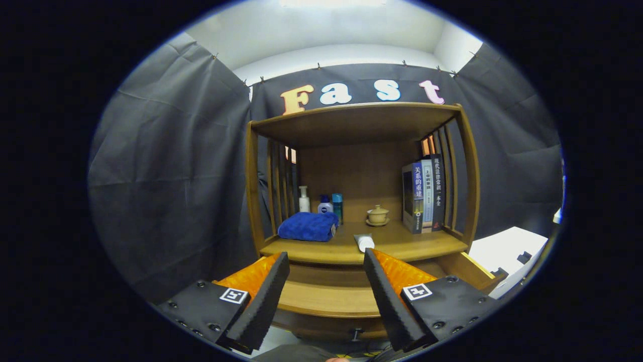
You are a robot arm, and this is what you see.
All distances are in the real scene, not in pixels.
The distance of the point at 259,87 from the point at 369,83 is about 110.1 centimetres.
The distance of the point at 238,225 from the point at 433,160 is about 115.8 centimetres.
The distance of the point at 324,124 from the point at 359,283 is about 52.6 centimetres.
